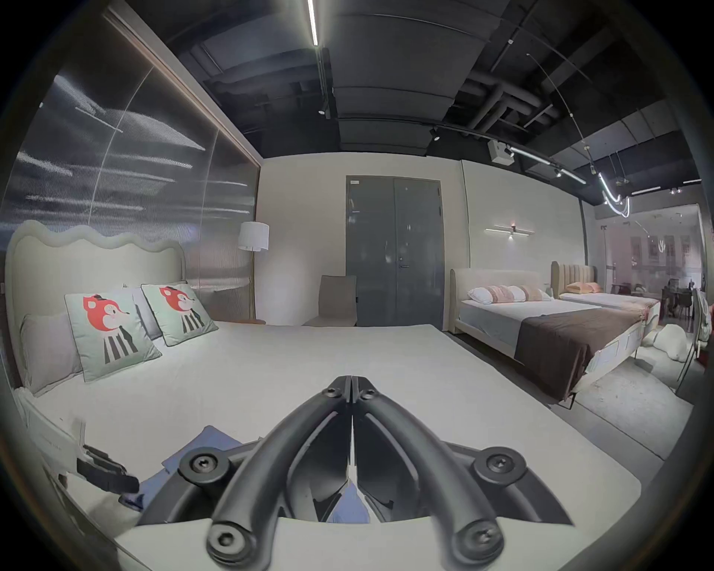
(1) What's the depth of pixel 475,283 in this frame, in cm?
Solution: Depth: 270.4 centimeters.
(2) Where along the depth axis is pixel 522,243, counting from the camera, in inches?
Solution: That's 113.6 inches.
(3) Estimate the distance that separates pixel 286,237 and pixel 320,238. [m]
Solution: I get 0.505 meters.
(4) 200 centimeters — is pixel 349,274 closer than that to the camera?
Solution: Nope.
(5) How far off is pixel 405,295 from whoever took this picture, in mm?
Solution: 2975 millimeters.
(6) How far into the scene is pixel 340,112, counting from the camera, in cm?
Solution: 196.0 centimeters, roughly.
